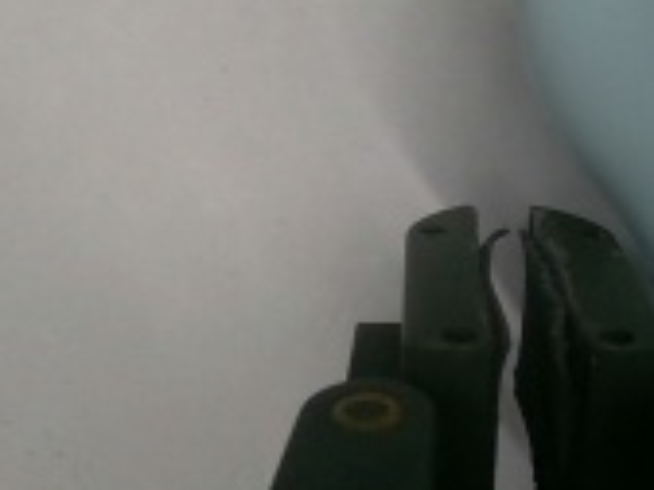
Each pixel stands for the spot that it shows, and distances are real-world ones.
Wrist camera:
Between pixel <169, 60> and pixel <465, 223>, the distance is 57 millimeters.
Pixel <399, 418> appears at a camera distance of 72 millimeters.
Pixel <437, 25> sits 127 millimeters from the camera.
